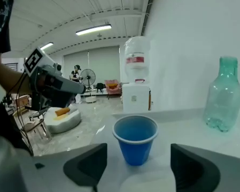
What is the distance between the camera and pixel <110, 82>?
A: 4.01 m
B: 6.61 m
A
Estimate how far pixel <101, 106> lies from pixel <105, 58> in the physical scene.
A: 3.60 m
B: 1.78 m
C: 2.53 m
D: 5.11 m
C
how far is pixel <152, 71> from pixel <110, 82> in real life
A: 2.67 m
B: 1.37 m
A
